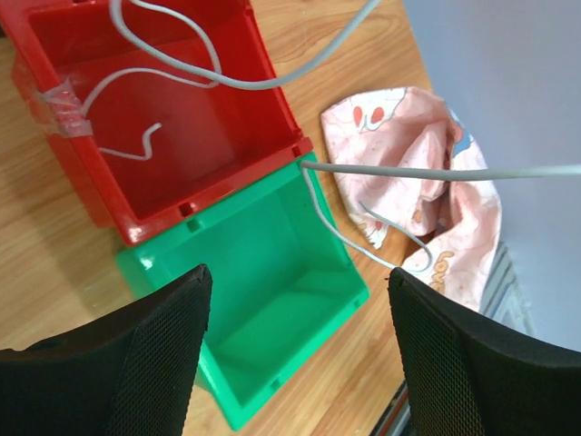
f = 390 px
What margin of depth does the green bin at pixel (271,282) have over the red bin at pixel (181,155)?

4.5 cm

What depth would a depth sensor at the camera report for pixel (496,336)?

8.0 cm

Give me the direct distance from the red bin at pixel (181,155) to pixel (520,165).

51.3 cm

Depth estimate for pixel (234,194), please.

23.4 cm

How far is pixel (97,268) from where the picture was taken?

25.5 cm

